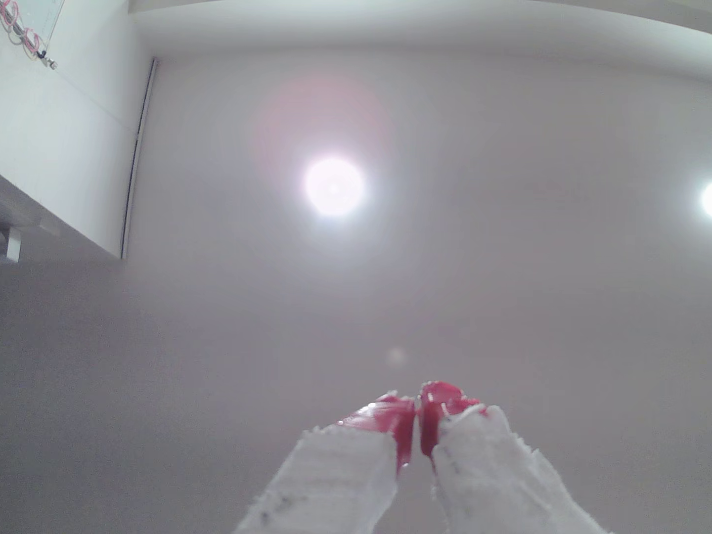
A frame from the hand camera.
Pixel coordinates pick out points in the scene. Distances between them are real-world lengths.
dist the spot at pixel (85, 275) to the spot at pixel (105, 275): 4.8 centimeters
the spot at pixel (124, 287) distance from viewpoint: 108.3 centimeters
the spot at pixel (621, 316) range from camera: 100.7 centimeters
